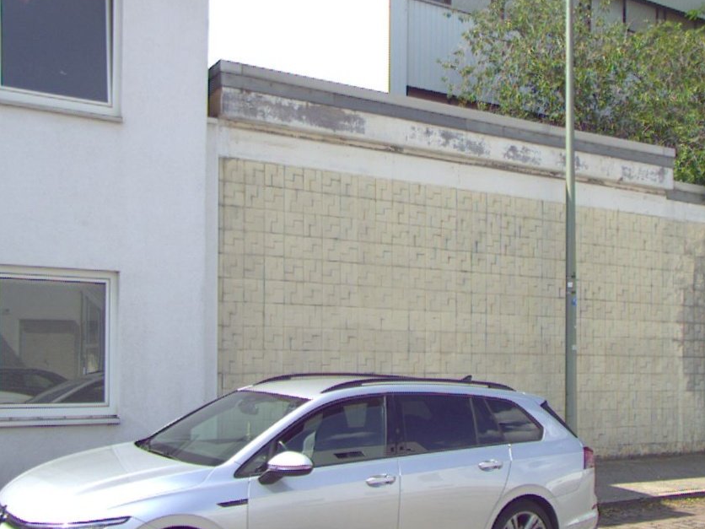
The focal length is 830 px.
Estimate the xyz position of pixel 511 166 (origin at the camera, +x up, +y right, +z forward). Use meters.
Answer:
(1.24, 2.11, 11.44)

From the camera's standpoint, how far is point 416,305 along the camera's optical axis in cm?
1039

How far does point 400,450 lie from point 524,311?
20.8 ft

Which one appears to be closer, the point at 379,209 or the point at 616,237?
the point at 379,209

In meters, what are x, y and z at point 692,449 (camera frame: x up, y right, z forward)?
(-2.76, 5.27, 13.03)

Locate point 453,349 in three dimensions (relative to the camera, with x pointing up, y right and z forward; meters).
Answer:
(-1.05, 1.29, 10.68)

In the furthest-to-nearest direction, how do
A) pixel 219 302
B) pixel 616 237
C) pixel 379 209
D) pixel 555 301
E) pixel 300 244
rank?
pixel 616 237 → pixel 555 301 → pixel 379 209 → pixel 300 244 → pixel 219 302

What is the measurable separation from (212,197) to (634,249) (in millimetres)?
6790

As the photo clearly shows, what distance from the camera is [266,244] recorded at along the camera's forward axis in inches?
365

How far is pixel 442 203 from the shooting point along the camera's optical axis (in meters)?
10.8

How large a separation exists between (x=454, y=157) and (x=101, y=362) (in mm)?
5284

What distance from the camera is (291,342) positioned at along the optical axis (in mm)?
9366

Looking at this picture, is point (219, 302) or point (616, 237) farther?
point (616, 237)

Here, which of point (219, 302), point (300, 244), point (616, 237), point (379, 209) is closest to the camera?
point (219, 302)

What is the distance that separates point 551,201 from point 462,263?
182 cm

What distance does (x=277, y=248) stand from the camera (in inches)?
371

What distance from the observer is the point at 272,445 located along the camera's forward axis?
186 inches

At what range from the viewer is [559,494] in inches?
251

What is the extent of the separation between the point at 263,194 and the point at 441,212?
2.53m

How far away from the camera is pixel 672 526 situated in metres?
8.02

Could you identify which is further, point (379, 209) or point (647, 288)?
point (647, 288)

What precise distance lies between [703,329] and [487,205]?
4.72 metres

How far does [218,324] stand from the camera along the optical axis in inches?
351
